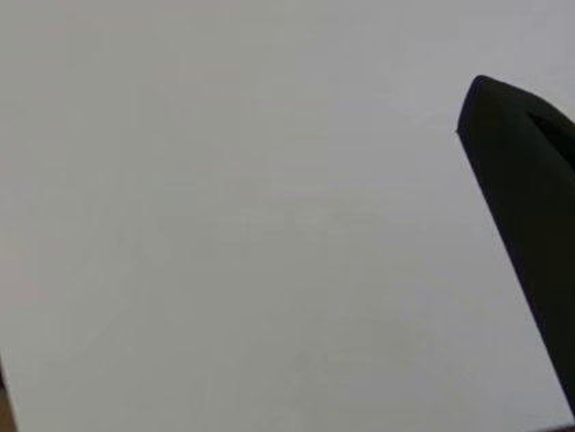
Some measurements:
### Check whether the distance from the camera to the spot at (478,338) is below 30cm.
nope

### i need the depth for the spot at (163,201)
54.2cm

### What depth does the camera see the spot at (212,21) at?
54.1cm

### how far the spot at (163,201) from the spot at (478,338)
19.1cm

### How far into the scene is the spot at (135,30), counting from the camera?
55.2cm

